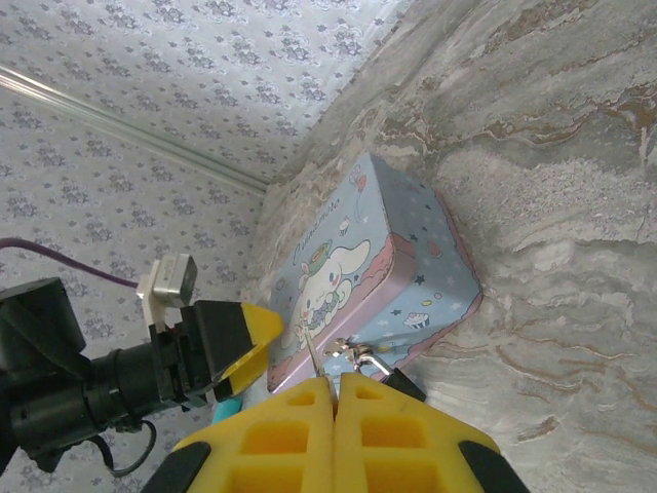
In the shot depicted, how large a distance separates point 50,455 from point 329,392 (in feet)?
1.06

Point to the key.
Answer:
(313, 357)

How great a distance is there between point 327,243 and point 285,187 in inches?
19.07

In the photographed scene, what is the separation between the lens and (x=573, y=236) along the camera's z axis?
21.6 centimetres

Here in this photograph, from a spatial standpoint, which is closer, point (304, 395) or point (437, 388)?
point (304, 395)

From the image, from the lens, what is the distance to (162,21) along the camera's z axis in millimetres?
636

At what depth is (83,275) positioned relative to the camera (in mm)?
730

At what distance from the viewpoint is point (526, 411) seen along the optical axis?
206mm

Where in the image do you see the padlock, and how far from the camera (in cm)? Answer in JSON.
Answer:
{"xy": [404, 382], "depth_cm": 27.4}

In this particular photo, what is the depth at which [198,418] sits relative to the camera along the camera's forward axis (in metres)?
0.74

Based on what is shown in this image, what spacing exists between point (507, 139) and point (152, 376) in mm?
317

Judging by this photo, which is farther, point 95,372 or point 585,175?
point 95,372

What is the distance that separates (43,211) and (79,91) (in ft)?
0.83

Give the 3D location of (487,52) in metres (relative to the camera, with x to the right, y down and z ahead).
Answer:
(0.136, -0.168, 0.345)

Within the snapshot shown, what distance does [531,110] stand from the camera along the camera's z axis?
0.28 metres

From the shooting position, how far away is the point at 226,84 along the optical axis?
731 millimetres

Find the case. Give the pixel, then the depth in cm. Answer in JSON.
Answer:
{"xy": [358, 258], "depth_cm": 26.2}

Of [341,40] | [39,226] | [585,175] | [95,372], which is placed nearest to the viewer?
[585,175]

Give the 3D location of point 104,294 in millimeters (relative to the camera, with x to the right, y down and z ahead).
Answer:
(-417, 87, 735)

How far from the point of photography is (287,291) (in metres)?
0.36
